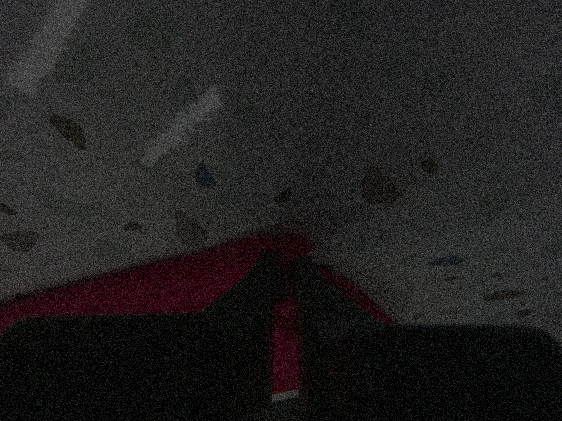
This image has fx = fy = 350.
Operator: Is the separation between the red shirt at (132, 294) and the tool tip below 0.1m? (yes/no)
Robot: Yes.
